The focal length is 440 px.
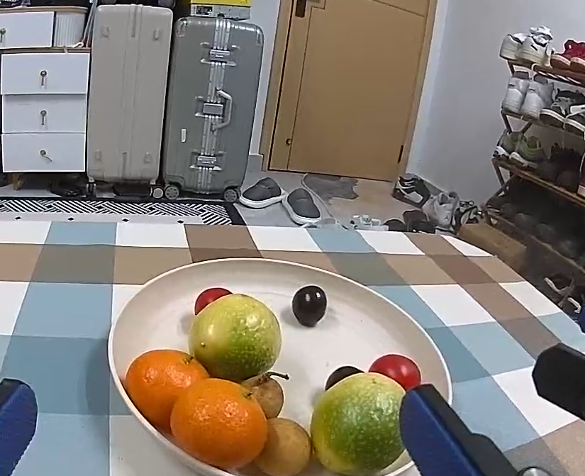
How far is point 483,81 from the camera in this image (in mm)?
1972

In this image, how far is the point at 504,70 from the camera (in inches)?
72.17

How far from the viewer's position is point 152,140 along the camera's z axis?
5.179 feet

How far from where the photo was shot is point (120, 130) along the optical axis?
1.519 metres

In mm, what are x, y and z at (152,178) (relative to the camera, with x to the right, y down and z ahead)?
(-544, -239, 1644)

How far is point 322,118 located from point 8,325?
7.223 ft

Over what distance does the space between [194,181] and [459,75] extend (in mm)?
1538

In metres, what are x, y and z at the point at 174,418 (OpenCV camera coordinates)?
(-0.044, 0.070, 0.155)

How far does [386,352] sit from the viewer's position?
285 mm

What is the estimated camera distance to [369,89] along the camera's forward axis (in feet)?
7.530

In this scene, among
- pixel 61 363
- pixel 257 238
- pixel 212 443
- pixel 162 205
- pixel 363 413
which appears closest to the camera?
pixel 212 443

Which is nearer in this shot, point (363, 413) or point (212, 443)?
point (212, 443)

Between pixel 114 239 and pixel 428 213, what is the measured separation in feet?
5.953

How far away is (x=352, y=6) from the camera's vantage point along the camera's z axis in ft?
6.755

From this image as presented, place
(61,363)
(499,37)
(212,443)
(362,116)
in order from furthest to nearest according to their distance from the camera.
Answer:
(362,116) → (499,37) → (61,363) → (212,443)

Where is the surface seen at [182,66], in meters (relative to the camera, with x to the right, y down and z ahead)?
(-0.386, -0.639, 1.487)

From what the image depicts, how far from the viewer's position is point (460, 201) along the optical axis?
200.8 centimetres

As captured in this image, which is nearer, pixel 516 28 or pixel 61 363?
pixel 61 363

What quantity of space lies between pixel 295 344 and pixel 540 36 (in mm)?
1690

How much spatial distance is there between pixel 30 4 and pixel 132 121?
0.652 metres

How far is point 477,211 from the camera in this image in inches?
73.42

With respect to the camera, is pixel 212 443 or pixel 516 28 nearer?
pixel 212 443

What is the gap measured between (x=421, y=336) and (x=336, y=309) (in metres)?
0.069
